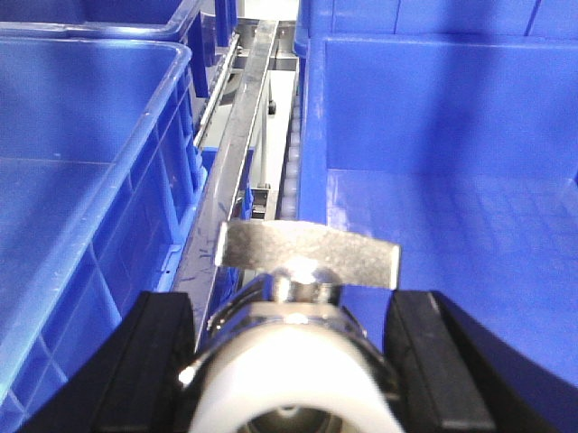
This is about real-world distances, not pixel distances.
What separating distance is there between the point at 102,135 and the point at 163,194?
0.173m

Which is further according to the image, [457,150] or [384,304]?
[457,150]

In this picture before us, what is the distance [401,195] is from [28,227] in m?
0.419

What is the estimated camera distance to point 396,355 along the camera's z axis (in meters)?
0.100

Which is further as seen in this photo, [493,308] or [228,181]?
[228,181]

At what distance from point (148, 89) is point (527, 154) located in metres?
0.446

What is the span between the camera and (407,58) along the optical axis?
0.462m

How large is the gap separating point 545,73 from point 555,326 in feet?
0.826

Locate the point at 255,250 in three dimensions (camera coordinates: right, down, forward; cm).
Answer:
(-0.8, 1.2, 11.3)

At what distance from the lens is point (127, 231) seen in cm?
34.9

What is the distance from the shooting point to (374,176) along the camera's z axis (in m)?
0.551

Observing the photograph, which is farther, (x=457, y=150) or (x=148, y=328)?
(x=457, y=150)

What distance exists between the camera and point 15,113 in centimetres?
53.2

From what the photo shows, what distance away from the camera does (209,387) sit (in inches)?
3.36

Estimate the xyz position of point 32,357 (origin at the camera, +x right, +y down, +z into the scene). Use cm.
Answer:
(-12.1, 7.4, 21.4)

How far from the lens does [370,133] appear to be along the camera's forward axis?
1.712 ft

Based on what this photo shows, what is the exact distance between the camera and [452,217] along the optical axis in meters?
0.496

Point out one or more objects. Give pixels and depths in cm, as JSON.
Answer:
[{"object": "open blue box", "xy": [452, 179], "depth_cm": 54.5}]
